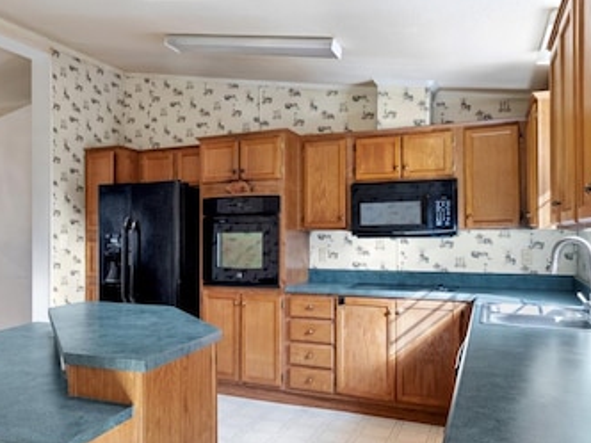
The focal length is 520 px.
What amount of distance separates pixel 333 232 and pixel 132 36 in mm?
2295

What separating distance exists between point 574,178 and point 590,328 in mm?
1133

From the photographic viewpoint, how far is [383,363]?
377 cm

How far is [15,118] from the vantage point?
5.42m

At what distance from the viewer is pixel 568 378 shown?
1.68 metres

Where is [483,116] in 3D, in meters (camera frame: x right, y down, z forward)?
(1.40, -0.80, 4.32)

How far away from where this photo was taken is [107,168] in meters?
4.44

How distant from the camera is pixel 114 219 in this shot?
4.26 metres

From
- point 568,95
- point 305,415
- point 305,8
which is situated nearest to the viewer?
point 568,95

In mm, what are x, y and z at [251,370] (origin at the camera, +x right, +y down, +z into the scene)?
(-362, 1178, 4037)

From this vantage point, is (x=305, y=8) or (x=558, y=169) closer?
(x=558, y=169)

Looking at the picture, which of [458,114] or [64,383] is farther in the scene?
[458,114]

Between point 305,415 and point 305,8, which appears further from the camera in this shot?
point 305,415

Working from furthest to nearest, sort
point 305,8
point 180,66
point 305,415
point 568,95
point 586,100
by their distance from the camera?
point 180,66 > point 305,415 > point 305,8 > point 568,95 > point 586,100

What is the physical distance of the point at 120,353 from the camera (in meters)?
1.54

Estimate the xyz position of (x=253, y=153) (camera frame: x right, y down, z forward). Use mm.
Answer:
(-358, -541, 4154)

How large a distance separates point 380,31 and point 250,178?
4.91 ft

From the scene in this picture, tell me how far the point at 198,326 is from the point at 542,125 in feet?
7.45

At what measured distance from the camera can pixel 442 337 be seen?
367 centimetres

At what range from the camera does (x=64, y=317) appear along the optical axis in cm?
218

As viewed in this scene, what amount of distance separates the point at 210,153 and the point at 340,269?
1.48 meters

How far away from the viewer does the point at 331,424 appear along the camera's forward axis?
3.61m

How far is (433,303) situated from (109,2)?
114 inches
